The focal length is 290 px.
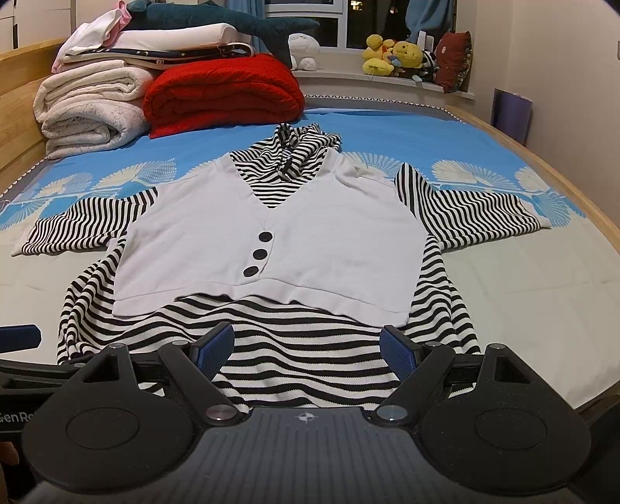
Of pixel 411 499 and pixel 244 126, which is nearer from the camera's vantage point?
pixel 411 499

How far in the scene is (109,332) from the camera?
285 mm

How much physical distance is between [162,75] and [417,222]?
0.995 m

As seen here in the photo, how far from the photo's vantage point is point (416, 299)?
0.321m

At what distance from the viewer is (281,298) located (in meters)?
0.336

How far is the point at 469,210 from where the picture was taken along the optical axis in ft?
1.633

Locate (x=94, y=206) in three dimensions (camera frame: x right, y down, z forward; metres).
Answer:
(-0.447, -0.112, 0.479)

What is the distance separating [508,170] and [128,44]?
1.449 meters

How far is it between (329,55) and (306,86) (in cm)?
72.5

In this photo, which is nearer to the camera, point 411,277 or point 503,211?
point 411,277

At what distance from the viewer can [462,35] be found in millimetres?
1011

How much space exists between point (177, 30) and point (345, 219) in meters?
1.029

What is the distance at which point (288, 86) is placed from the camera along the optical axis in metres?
0.863

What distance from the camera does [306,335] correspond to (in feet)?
0.980

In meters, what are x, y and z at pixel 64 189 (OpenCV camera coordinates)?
(-0.730, -0.214, 0.621)

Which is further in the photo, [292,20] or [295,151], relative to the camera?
[292,20]

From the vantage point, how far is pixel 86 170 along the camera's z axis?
71.6 cm

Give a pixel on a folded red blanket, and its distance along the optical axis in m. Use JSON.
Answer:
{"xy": [223, 93], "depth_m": 0.822}
